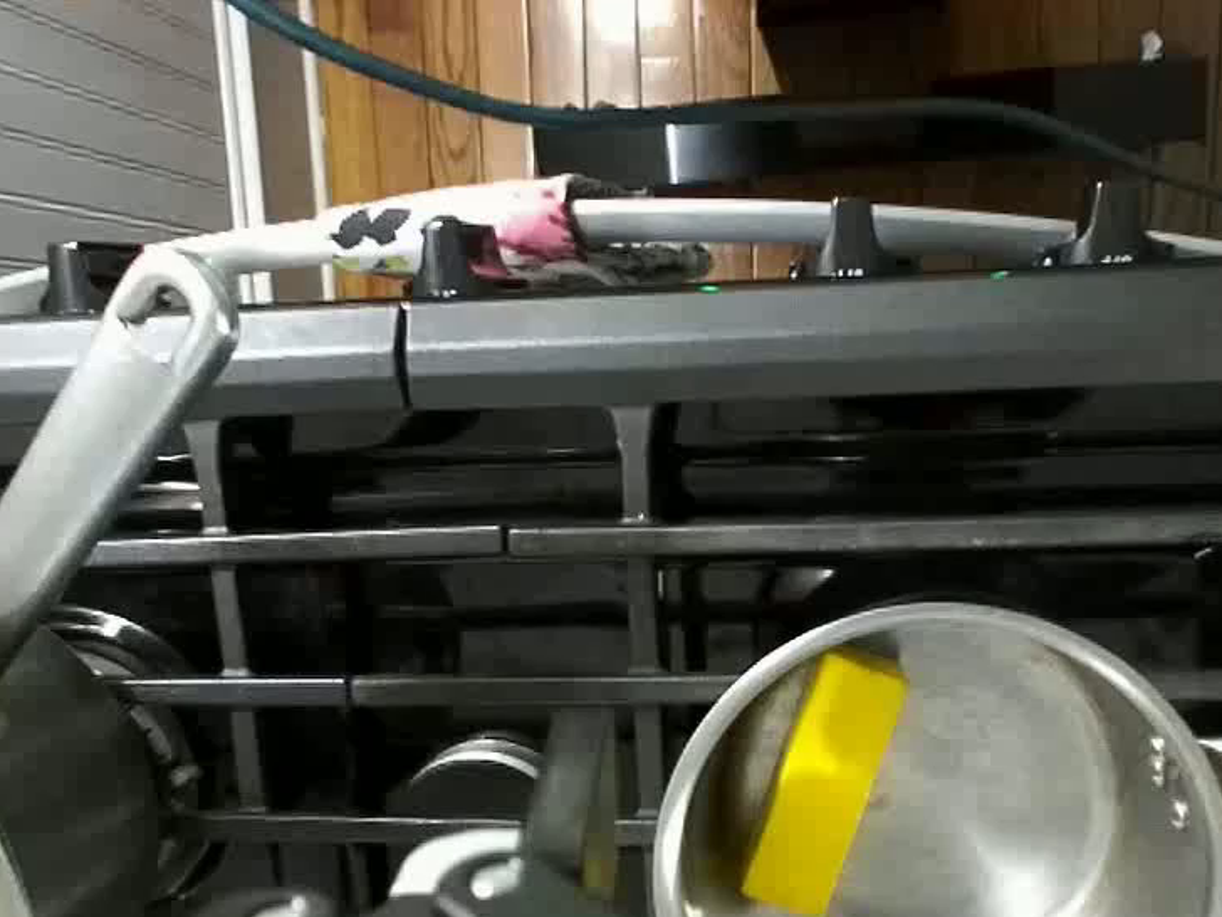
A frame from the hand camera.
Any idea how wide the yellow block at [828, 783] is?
3.0cm.
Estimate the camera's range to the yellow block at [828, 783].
37.9cm.
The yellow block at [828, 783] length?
8.5cm.
